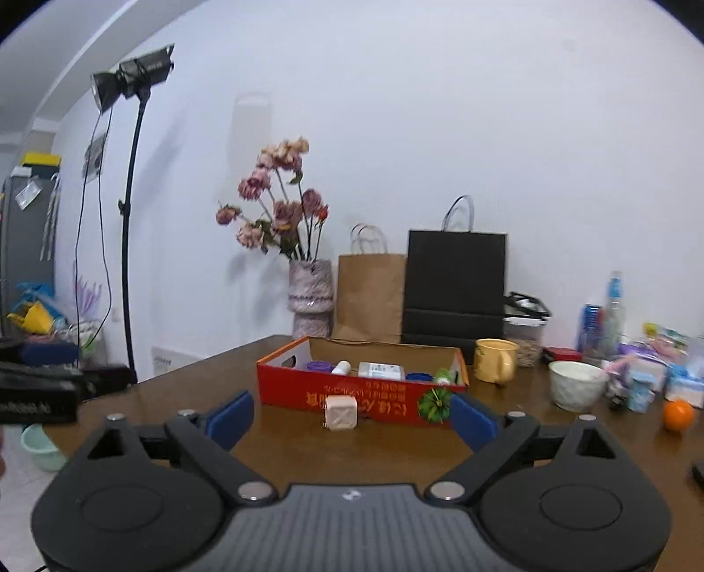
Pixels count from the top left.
the spot at pixel (258, 140) depth estimate: 100.6 cm
Euclidean distance the brown table @ (352, 449) to the red cardboard box @ (378, 401): 9.2 cm
depth at the brown table @ (352, 449): 38.9 cm
far object the spot at pixel (353, 502) vs the red cardboard box @ (378, 401): the red cardboard box @ (378, 401)
camera range to the spot at pixel (416, 555): 3.9 cm
Euclidean distance the spot at pixel (390, 250) to the spot at pixel (416, 555): 90.1 cm
the spot at pixel (409, 228) camera depth: 87.9 cm
